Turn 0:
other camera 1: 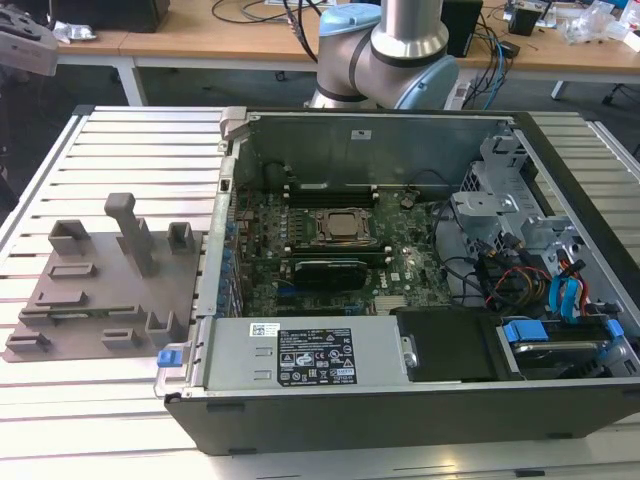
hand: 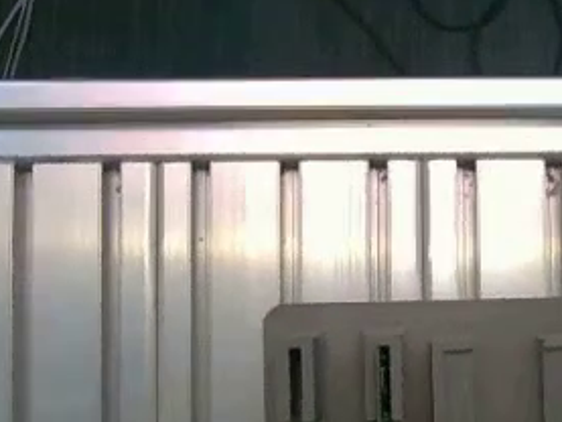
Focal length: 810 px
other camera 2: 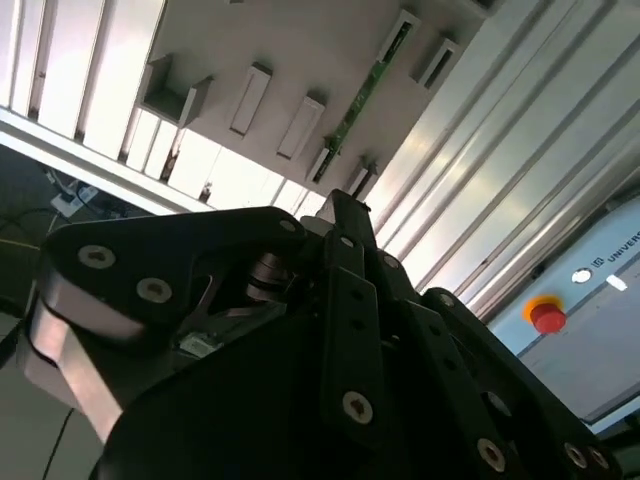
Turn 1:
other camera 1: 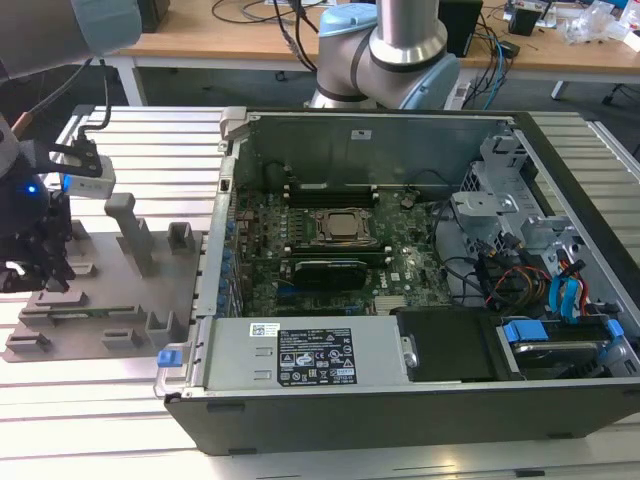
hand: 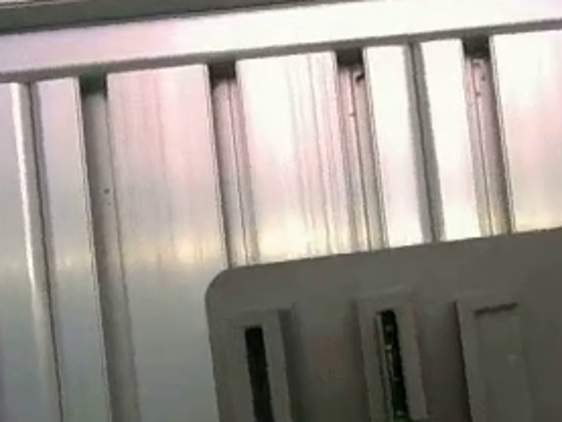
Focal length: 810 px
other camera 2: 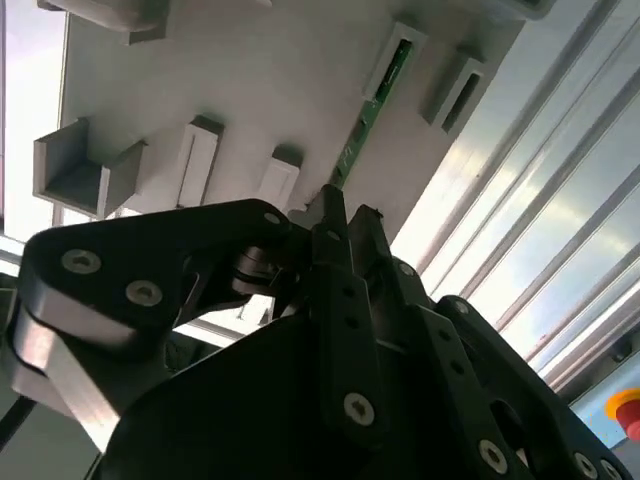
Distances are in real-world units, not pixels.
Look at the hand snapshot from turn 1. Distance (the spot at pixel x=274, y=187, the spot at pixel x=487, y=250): 7 cm.
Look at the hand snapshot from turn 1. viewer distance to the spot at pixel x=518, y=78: 25 cm.
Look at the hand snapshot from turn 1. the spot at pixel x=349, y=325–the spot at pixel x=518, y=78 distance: 9 cm.
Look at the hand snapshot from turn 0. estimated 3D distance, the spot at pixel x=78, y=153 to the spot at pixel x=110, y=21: 95 cm.
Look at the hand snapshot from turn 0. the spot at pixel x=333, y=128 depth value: 37 cm.
